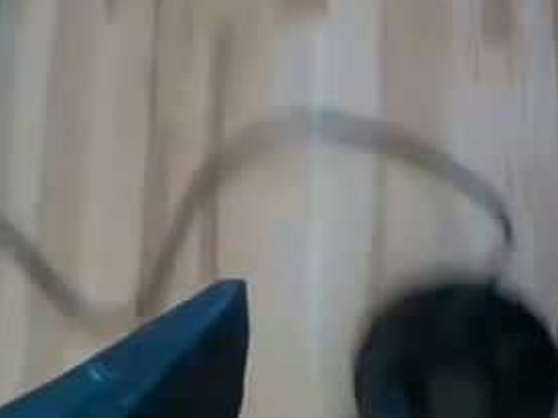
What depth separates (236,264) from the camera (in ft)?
1.509

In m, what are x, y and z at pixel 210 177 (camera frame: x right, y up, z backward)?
(-0.048, 0.022, -0.473)

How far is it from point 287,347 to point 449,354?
11.0 cm

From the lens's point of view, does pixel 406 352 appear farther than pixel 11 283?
No

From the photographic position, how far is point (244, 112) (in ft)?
1.555

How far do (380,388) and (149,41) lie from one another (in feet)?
0.990

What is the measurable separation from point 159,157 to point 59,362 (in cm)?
16.3

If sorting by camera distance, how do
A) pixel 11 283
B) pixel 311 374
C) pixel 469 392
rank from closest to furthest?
pixel 469 392, pixel 311 374, pixel 11 283

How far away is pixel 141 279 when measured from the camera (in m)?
0.476

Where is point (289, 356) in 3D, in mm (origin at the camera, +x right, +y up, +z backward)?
(8, -99, -443)

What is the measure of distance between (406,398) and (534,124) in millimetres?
196

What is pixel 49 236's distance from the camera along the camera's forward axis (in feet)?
1.632

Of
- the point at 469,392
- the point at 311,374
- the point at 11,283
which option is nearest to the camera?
the point at 469,392

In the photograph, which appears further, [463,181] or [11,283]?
[11,283]

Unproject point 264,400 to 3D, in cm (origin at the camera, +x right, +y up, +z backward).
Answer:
(-0.9, -12.8, -44.3)

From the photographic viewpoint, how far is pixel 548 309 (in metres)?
0.406

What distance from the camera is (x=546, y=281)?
0.408 metres

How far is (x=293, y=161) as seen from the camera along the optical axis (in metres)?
0.460

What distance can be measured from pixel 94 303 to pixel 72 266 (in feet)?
0.106

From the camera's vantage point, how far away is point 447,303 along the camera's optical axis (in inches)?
16.21

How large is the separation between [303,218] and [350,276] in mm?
52

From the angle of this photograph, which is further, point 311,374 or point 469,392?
point 311,374

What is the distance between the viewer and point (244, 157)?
469 millimetres
